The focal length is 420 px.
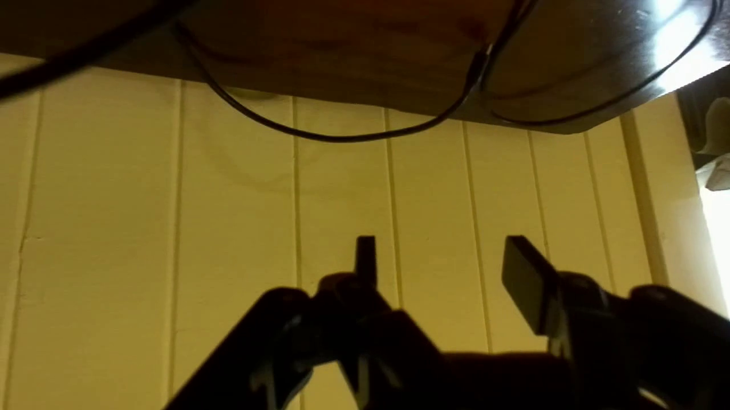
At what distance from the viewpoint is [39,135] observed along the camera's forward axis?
254mm

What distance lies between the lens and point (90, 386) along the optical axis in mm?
238

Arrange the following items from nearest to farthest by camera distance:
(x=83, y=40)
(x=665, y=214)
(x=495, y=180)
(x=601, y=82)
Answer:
(x=83, y=40), (x=601, y=82), (x=495, y=180), (x=665, y=214)

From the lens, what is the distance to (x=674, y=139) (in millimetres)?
534

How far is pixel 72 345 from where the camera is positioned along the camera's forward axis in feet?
0.783

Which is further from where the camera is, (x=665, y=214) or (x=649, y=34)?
(x=665, y=214)

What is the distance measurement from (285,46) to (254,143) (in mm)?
77

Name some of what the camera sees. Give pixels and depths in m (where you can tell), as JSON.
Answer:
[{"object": "dark board", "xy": [342, 51], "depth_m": 0.271}, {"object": "cable", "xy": [342, 138]}]

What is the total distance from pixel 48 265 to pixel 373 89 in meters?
0.241

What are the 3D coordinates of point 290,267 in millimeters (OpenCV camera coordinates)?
(-55, 43, 299)

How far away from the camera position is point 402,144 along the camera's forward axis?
365 millimetres

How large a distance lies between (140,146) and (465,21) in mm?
220

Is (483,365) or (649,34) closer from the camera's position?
(483,365)

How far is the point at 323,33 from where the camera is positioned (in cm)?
25.3

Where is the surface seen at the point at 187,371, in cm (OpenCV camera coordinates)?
(-11.1, 10.2, 25.9)

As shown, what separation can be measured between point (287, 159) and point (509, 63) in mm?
173

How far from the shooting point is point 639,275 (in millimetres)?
464

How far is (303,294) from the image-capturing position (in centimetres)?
12.0
